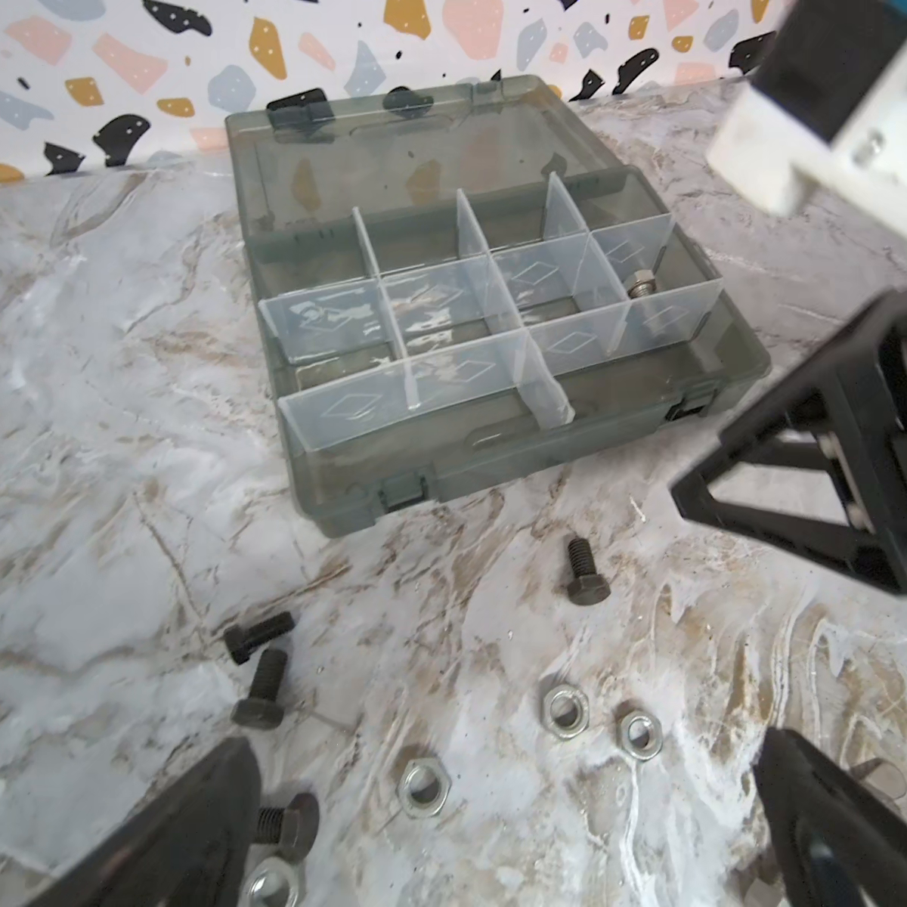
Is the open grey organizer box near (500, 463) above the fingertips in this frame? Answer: Yes
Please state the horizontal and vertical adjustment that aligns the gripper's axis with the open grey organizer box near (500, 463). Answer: Left by 0.6 centimeters, down by 4.0 centimeters
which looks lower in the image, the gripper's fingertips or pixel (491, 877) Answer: Pixel (491, 877)
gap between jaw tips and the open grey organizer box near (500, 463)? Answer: About 20.4 centimeters
